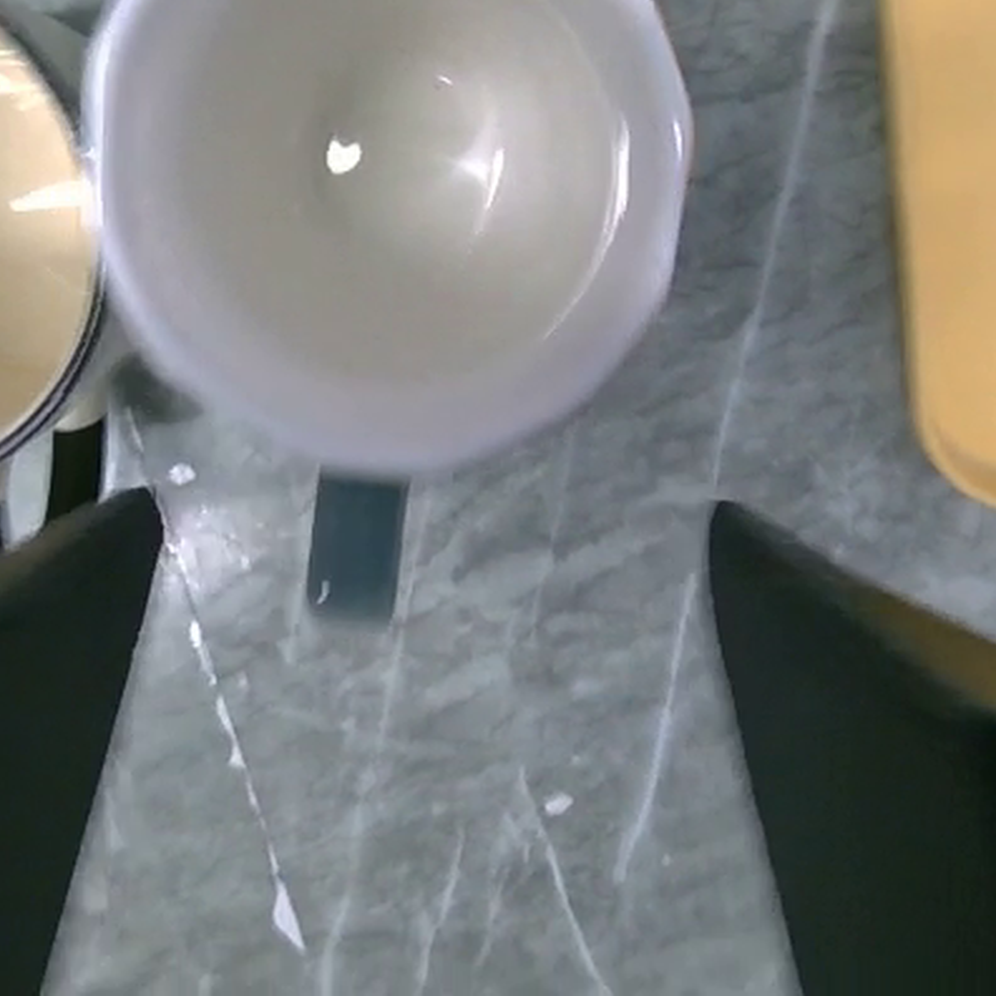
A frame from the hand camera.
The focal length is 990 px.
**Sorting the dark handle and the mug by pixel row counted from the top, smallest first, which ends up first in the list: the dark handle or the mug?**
the mug

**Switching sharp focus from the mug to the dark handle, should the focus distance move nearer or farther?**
nearer

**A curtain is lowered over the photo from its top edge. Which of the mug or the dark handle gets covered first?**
the mug

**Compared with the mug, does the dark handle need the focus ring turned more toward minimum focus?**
yes

